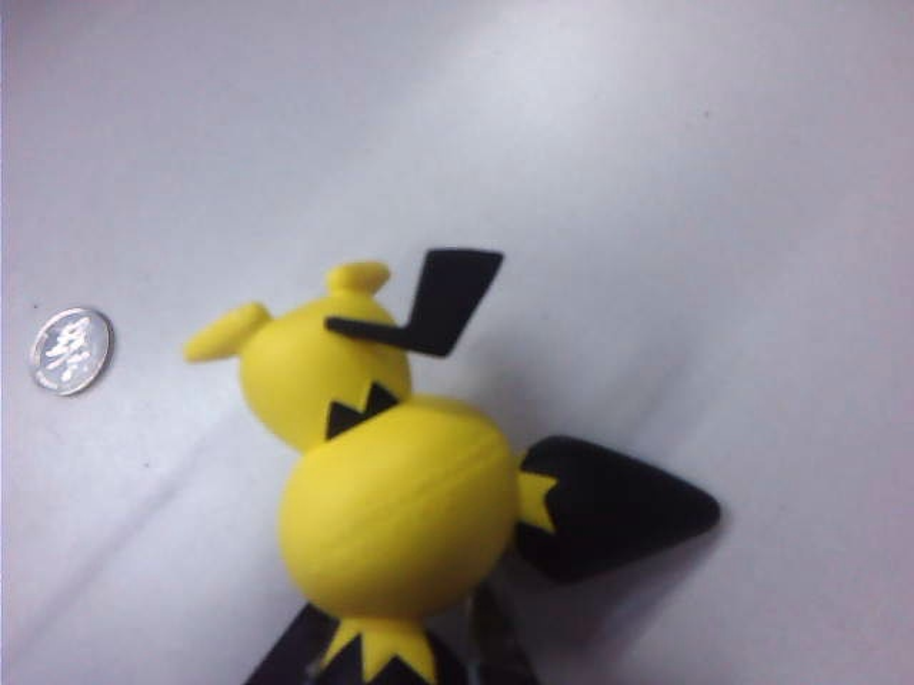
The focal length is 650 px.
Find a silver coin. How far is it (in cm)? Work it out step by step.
Pixel: (70, 350)
Endpoints: (51, 392), (92, 309)
Size in the image = sqrt((92 - 51)**2 + (392 - 309)**2) = 93 px
Physical size ~ 1.8 cm
Distance = focal length * physical size / size in the image = 650 * 1.8 / 93 = 12.6 cm
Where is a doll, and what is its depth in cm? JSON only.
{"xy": [387, 487], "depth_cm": 7.8}
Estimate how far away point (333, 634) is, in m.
0.085
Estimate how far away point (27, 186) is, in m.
0.148
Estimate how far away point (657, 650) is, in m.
0.096
